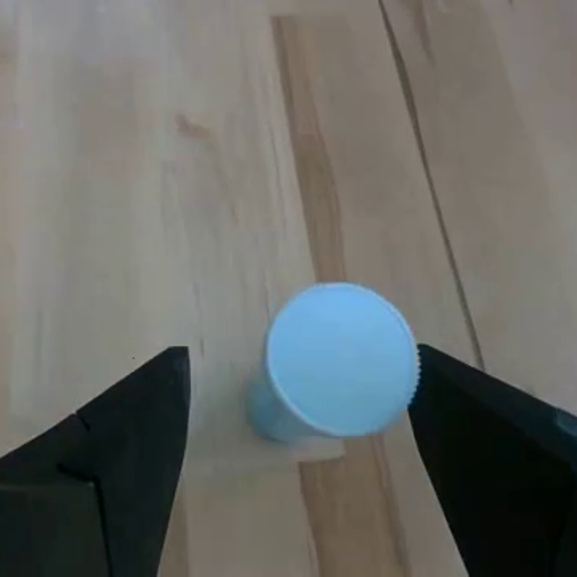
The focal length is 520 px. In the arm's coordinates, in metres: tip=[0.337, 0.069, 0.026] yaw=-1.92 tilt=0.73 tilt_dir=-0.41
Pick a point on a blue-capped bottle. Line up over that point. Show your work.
Blue-capped bottle: at (335, 361)
Going straight down, the gripper lands at: (309, 374)
Error right in the picture ~ 0.001 m
Error up in the picture ~ -0.003 m
Picture right, in the arm's axes = (cos(yaw), sin(yaw)) = (cos(-1.92), sin(-1.92)) = (-0.342, -0.940)
Picture up, in the arm's axes = (-sin(yaw), cos(yaw)) = (0.940, -0.342)
Move = error right * picture right + error up * picture up = 0.001 * (-0.342, -0.940) + (-0.003) * (0.940, -0.342) = (-0.003, 0.000) m
Goal = tip + move = (0.337, 0.069) + (-0.003, 0.000) = (0.334, 0.069) m
Distance to move = sqrt((-0.003)**2 + 0.000**2) = 0.003 m
Lined up before the move (within 0.02 m)? 0.003 < 0.02, so yes
